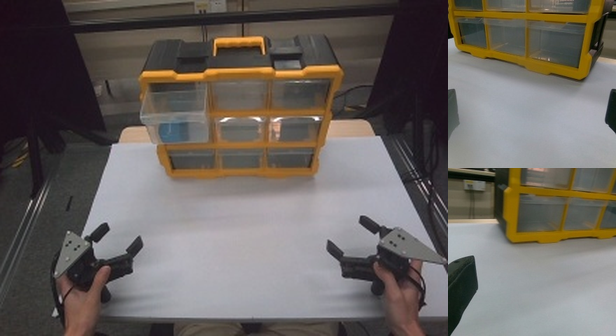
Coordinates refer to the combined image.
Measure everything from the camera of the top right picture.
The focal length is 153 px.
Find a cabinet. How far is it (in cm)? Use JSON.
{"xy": [527, 36], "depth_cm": 32.4}
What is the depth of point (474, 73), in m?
0.337
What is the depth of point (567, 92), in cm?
26.5
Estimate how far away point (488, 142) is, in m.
0.178
